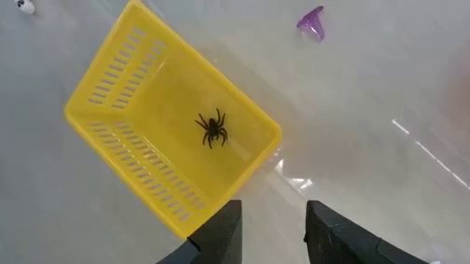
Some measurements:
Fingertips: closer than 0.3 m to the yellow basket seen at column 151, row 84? Yes
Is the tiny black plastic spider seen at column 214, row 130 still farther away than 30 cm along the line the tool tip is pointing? No
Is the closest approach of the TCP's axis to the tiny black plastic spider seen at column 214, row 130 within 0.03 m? No
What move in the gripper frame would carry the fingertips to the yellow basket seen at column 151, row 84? 0.105 m left; 0.028 m up; 0.194 m forward
